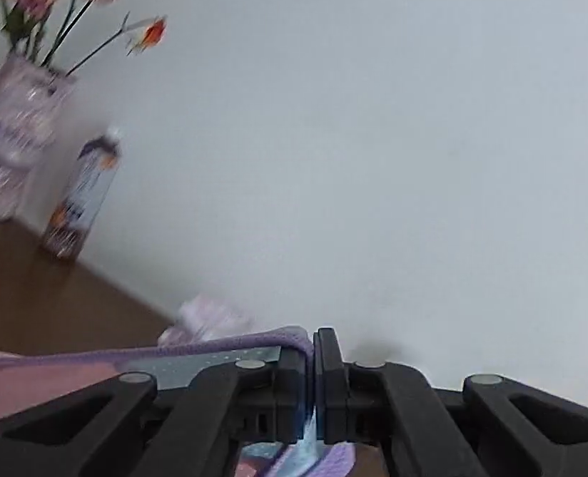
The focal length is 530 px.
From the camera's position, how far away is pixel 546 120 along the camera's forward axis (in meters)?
0.704

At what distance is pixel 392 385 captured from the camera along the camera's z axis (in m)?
0.092

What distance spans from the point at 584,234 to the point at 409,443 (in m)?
0.760

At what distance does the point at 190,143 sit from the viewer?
30.45 inches

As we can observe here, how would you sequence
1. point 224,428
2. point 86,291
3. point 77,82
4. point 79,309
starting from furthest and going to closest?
point 77,82, point 86,291, point 79,309, point 224,428

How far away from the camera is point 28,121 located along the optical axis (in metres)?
0.693

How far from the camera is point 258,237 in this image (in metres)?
0.770

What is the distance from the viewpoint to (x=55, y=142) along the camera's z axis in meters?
0.798

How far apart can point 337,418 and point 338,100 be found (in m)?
0.688

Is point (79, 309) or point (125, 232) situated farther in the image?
point (125, 232)

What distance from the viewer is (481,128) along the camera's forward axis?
71.9cm

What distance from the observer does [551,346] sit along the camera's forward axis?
28.50 inches

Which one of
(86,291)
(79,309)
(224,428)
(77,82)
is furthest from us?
(77,82)

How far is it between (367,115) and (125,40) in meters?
0.392

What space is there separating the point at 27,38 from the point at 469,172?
2.214ft

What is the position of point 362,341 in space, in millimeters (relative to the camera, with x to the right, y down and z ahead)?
(98, 150, 761)

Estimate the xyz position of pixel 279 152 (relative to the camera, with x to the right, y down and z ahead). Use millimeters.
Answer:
(-21, -122, 758)

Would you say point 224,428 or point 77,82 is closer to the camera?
point 224,428

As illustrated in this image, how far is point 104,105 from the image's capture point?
78.6cm

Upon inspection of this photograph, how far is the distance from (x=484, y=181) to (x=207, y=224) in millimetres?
405

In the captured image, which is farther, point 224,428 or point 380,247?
point 380,247

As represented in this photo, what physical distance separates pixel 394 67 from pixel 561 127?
26.4 centimetres

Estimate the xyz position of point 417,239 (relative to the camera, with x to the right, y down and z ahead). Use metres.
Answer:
(0.174, 0.003, 0.742)
